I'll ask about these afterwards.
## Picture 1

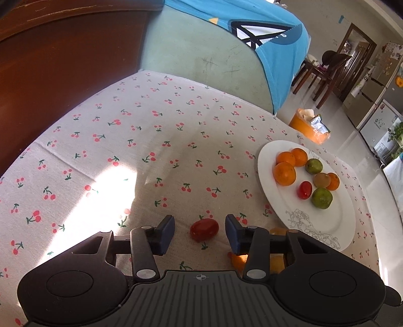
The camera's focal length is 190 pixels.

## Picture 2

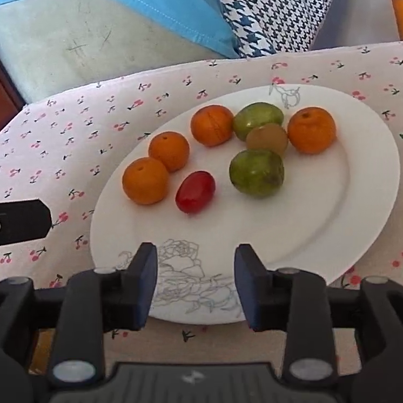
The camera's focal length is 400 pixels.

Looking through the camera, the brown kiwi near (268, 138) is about 9.9 inches away.
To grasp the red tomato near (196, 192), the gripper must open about 1.1 inches.
